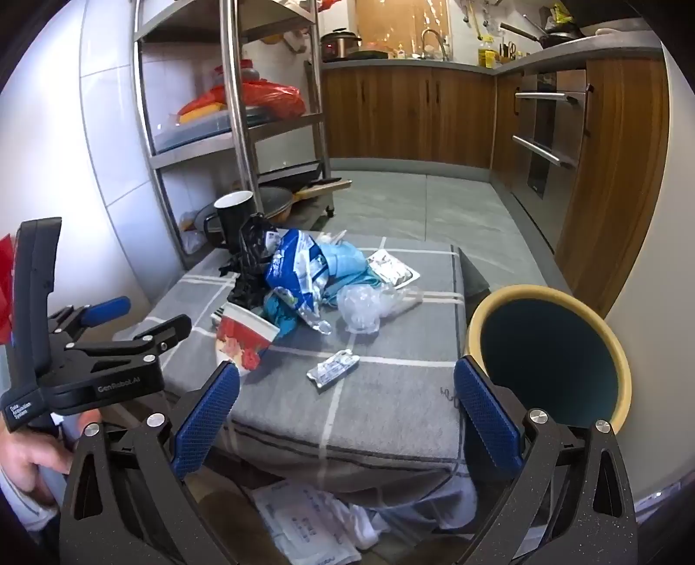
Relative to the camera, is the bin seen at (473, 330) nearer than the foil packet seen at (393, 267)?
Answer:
yep
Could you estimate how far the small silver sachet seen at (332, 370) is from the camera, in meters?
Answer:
~0.28 meters
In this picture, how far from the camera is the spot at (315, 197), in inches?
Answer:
~41 inches
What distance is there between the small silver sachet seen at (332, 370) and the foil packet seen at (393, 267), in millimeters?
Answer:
~213 millimeters
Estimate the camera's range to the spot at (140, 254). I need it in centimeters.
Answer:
~61 centimeters
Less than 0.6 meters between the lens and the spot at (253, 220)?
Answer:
yep
